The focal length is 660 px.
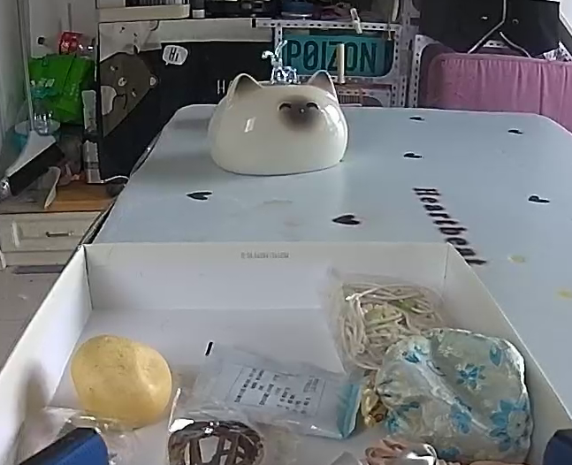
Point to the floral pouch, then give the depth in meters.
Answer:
(461, 395), 0.306 meters

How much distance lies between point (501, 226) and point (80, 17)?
7.454ft

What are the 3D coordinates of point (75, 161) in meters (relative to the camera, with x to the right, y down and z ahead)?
(-0.775, -0.268, 2.342)

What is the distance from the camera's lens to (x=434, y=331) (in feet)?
1.14

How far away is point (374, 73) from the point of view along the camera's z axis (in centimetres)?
207.5

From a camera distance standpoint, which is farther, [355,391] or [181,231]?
[181,231]

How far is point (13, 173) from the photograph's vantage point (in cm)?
215.8

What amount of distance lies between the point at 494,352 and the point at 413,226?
0.34 m

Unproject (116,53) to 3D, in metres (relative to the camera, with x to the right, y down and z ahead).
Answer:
(-0.575, -0.608, 2.129)

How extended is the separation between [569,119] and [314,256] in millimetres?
1759

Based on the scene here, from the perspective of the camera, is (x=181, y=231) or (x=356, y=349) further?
(x=181, y=231)

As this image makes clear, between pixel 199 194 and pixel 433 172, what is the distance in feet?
1.00

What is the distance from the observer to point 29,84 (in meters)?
2.31

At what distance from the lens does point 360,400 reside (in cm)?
35.6

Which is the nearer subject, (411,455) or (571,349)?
(411,455)

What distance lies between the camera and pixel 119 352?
0.34 m

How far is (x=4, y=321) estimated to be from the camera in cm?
192.0

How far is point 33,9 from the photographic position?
7.959ft

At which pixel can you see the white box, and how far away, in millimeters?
(270, 278), 470 millimeters
